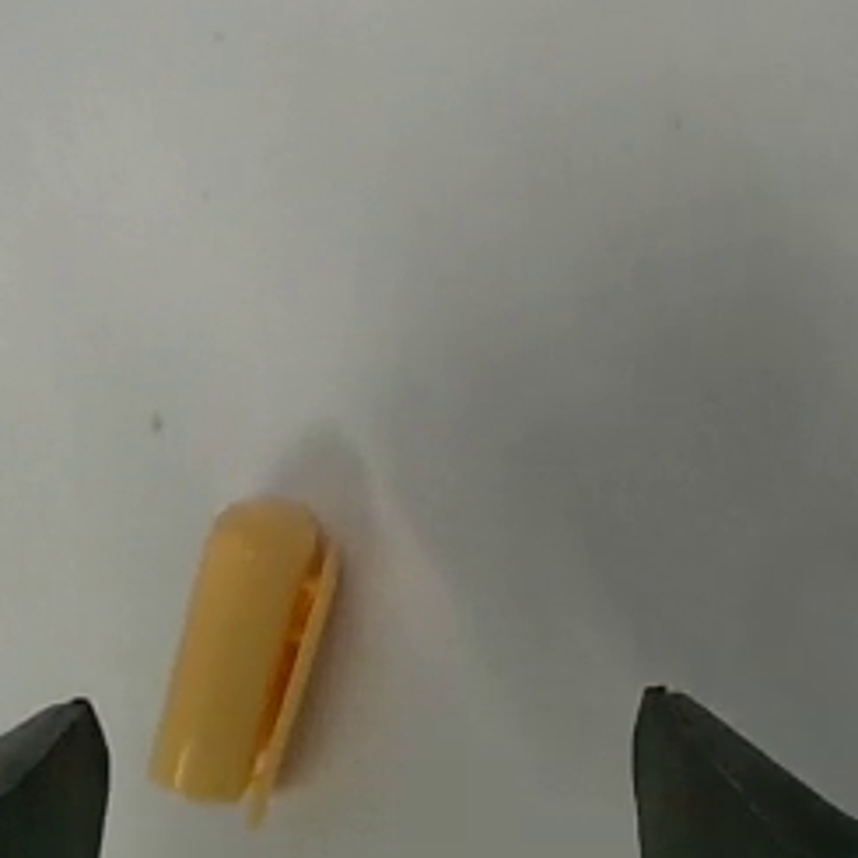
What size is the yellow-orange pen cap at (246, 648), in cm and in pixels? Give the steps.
Real span ≈ 4.2 cm
Endpoints: (204, 798), (288, 502)
Span in pixels = √((288 - 204)² + (798 - 502)²) = 308 px
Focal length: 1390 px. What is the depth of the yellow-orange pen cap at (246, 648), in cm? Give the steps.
Distance from the camera = focal length × real span / span in pixels = 1390 × 4.2 / 308 = 19.0 cm
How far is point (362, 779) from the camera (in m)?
0.197
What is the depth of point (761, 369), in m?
0.163
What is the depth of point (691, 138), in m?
0.166
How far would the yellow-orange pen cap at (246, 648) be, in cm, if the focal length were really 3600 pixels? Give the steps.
Distance from the camera = focal length × real span / span in pixels = 3600 × 4.2 / 308 = 49.1 cm
